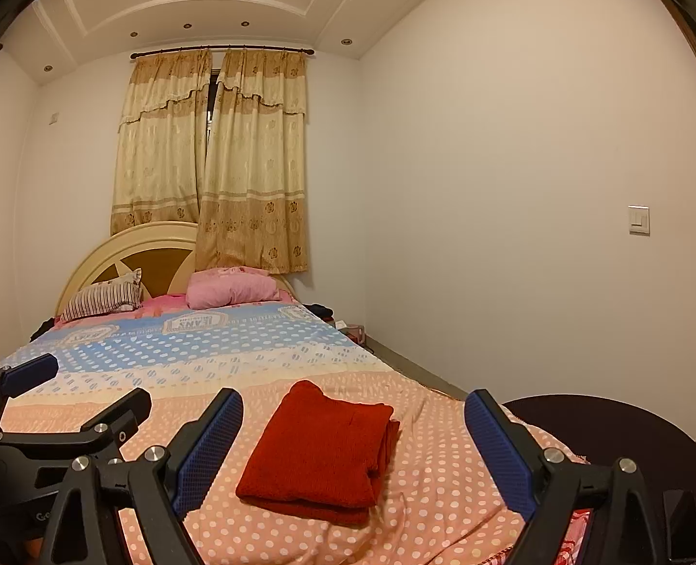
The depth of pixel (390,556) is 23.3 centimeters.
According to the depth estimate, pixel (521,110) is 99.5 centimeters from the camera.
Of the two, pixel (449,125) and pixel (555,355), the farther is pixel (449,125).
